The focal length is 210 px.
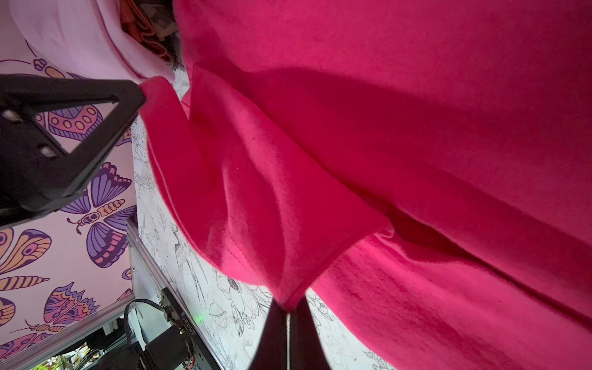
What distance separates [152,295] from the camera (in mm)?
518

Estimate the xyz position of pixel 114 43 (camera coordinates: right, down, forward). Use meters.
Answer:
(-0.150, -0.110, 0.176)

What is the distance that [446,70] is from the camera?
0.305 ft

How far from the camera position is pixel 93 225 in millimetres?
490

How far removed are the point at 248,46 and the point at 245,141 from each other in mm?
68

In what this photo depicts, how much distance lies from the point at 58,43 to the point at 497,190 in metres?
0.361

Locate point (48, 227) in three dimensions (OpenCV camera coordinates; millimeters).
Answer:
(-496, 86, 423)

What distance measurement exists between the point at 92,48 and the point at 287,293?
0.255m

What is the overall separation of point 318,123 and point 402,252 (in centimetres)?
8.8

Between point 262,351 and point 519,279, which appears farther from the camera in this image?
point 519,279

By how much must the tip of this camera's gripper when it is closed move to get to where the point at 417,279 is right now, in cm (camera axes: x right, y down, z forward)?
(7.4, 0.3, 2.8)

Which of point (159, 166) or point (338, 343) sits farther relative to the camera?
point (338, 343)

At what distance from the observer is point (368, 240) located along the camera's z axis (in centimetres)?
13.3

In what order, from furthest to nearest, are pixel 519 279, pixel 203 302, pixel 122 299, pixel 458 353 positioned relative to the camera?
pixel 122 299 > pixel 203 302 > pixel 458 353 > pixel 519 279

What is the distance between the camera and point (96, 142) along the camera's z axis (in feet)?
0.383

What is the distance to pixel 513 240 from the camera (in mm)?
93

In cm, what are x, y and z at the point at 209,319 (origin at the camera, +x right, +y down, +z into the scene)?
(-13.7, 21.6, 34.8)

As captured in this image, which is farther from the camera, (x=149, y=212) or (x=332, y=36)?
(x=149, y=212)

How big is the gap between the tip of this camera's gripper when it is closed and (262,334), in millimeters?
29

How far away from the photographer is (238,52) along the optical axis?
158 mm

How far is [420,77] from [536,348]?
13.3 cm

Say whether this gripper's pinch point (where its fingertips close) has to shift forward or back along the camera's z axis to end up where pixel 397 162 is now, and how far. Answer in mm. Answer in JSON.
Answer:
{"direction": "forward", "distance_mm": 18}

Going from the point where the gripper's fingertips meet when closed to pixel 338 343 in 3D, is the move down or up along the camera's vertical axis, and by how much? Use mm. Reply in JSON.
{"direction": "down", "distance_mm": 84}

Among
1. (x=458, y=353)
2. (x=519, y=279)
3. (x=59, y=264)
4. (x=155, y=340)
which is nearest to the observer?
(x=519, y=279)

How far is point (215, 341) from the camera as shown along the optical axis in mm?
350

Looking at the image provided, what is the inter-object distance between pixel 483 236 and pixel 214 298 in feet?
1.109

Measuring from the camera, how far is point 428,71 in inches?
3.80
